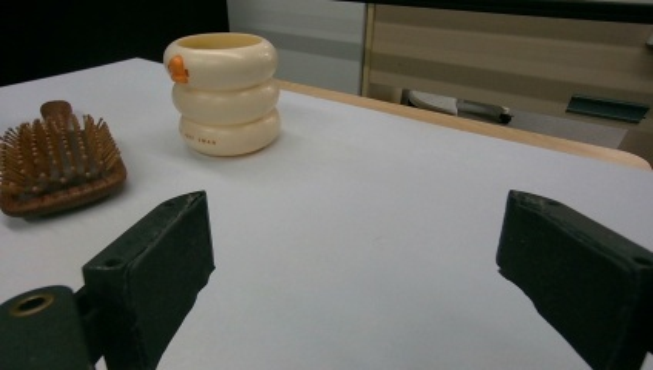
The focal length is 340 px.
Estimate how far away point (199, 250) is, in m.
0.086
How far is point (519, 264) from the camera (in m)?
0.090
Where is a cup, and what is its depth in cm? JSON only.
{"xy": [221, 65], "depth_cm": 27.5}
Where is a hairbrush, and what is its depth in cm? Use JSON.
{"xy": [62, 165], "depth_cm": 25.1}
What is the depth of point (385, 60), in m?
1.443
